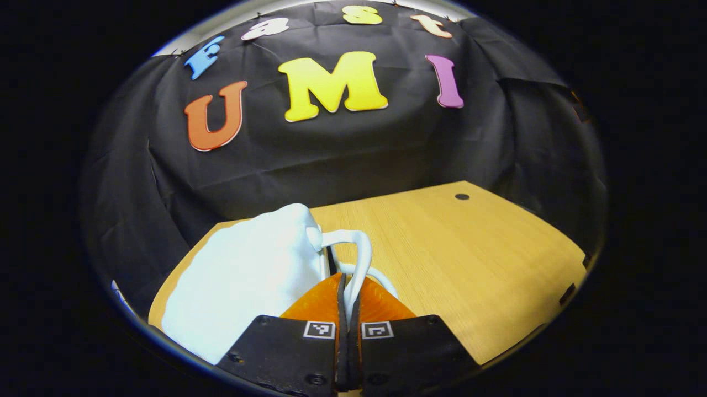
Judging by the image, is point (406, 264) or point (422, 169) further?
point (422, 169)

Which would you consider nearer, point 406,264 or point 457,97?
point 406,264

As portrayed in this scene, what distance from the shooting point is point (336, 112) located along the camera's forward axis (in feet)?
1.556

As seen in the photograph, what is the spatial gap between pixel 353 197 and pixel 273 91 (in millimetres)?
501

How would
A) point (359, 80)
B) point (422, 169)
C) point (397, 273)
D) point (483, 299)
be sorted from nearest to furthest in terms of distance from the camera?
1. point (483, 299)
2. point (397, 273)
3. point (359, 80)
4. point (422, 169)

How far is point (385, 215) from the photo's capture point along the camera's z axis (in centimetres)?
45.3

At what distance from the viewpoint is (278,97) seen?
1.430 feet

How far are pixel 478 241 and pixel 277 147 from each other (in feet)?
2.020

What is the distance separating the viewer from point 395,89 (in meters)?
0.457

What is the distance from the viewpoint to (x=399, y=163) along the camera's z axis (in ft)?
1.831

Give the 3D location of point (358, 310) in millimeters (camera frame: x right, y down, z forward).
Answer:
(3, 72, 82)

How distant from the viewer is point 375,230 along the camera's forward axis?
0.394 meters

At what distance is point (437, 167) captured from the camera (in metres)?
0.571

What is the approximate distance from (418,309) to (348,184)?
46.0 centimetres

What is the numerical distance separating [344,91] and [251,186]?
1.538 ft

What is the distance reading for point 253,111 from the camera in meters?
0.442

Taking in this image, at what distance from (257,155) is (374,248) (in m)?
0.481

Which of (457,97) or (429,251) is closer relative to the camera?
(429,251)

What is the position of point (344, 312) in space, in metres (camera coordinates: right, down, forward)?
(-0.005, 0.071, 0.079)

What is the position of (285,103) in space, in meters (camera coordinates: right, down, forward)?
(-0.214, -0.348, 0.446)

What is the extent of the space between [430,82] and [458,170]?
392 mm

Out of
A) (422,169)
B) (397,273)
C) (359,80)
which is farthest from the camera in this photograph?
(422,169)

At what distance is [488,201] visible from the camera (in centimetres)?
42.2
